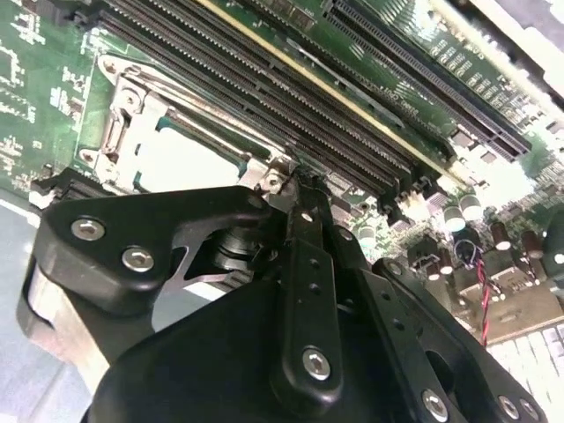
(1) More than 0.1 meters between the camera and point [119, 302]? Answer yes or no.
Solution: No.
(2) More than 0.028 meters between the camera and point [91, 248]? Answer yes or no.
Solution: Yes.
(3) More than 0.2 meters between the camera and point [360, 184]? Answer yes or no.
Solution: No.
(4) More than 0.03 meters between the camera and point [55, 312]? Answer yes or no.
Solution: Yes.
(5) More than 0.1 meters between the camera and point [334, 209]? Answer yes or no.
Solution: Yes.
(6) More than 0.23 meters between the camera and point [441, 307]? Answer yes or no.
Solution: No.
